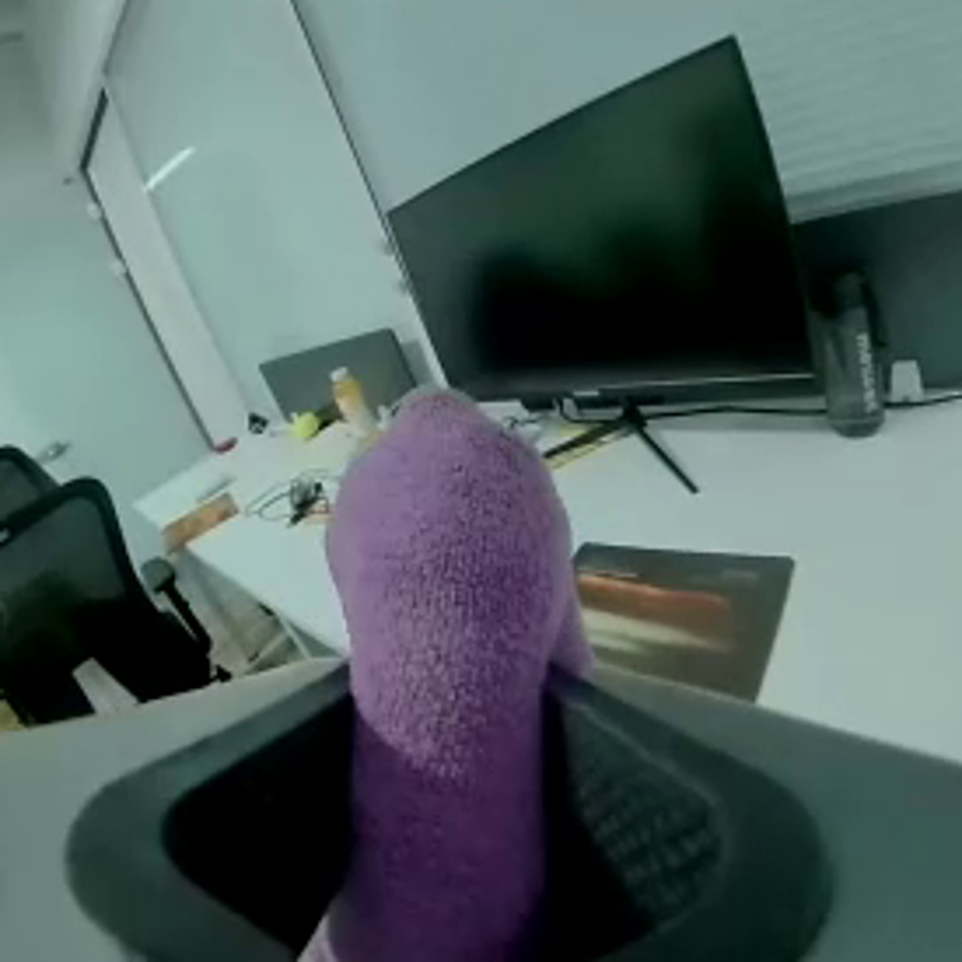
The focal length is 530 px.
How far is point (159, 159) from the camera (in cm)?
169.9
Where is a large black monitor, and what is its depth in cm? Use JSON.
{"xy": [613, 257], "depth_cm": 61.0}
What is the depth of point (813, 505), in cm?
49.1
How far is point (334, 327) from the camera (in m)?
1.407
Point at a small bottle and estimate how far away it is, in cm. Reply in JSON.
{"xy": [358, 414], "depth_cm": 126.4}
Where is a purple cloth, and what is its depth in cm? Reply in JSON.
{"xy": [449, 536], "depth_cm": 8.8}
